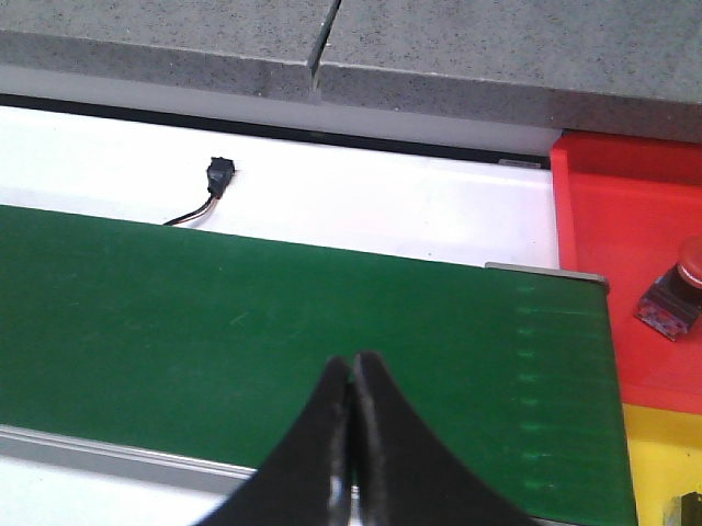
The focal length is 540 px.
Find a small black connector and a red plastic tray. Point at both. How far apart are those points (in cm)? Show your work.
Small black connector: pixel (221, 170), depth ~ 48.9 cm
Red plastic tray: pixel (627, 192), depth ~ 49.2 cm
Difference across the image ~ 36.8 cm
Depth difference = 49.2 - 48.9 = 0.3 cm
Straight-line distance = sqrt(difference across the image**2 + depth difference**2) = sqrt(36.8**2 + 0.3**2) = 36.8 cm
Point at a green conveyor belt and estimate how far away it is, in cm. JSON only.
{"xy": [177, 340], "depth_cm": 32.5}
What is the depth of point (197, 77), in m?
0.482
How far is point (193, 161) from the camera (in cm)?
51.6
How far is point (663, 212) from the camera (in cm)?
47.9
